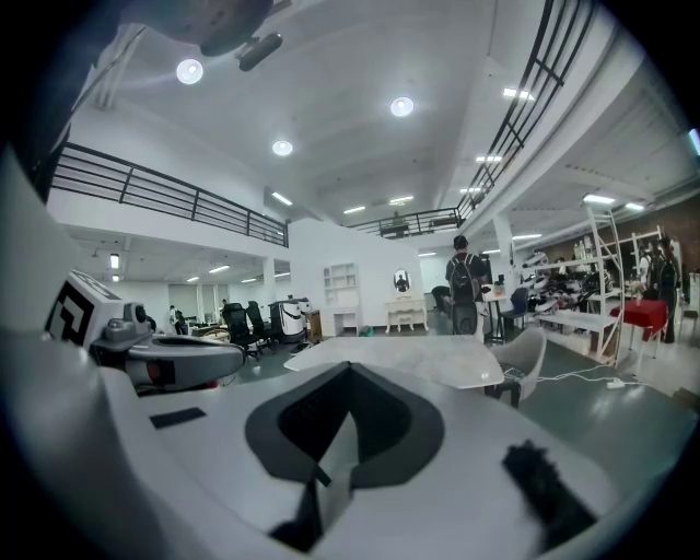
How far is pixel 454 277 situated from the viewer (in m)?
1.840

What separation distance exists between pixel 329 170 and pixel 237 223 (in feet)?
13.972

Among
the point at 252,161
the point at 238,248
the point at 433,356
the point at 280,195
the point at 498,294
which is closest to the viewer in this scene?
the point at 433,356

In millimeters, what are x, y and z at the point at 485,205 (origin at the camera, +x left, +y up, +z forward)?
(-3122, 1776, 3030)

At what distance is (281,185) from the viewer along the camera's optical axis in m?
6.307

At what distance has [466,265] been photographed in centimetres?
170.3

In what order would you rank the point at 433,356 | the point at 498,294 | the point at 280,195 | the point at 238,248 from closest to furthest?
the point at 433,356 < the point at 498,294 < the point at 238,248 < the point at 280,195

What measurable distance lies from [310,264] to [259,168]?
430.1cm

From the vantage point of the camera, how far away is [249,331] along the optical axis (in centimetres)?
345.2

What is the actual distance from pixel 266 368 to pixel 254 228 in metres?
4.063

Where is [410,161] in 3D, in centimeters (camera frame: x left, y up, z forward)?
(-242.8, 496.5, 572.9)

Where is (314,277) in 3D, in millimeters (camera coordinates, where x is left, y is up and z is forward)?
(1227, 102, 5216)

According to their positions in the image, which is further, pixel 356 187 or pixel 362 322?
pixel 356 187

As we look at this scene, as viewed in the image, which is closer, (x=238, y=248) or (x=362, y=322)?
(x=238, y=248)

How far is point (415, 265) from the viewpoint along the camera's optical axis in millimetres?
4323

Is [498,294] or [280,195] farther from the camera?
[280,195]

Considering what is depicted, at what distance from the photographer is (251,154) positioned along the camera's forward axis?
14.183 ft

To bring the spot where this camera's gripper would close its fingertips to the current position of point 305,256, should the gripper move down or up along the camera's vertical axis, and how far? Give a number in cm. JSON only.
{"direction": "up", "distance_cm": 85.9}

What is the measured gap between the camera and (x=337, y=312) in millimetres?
4622

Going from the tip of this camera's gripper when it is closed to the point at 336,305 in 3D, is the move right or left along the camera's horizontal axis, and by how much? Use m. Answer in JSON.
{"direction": "left", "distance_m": 0.483}

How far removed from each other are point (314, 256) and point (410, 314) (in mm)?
3420

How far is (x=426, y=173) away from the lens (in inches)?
250.88

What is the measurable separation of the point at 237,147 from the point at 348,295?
6143mm

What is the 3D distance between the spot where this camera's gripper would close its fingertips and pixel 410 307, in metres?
4.221

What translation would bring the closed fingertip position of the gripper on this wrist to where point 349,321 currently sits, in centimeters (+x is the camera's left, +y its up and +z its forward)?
(8.0, -117.4, 474.7)

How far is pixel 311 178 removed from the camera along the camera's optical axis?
6317mm

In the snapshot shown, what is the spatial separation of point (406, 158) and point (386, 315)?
6.197m
